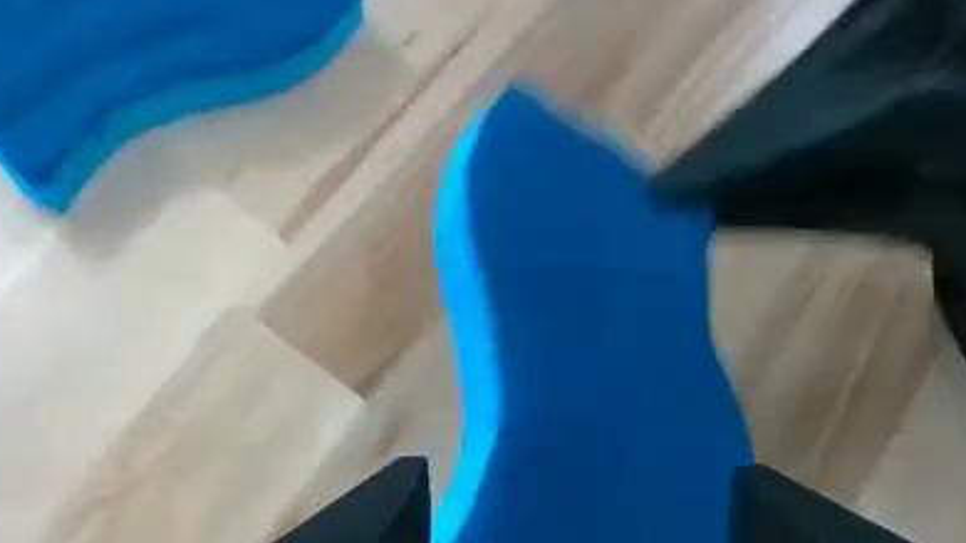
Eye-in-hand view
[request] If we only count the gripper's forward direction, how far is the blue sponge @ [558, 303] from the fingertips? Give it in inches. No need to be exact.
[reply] 3in
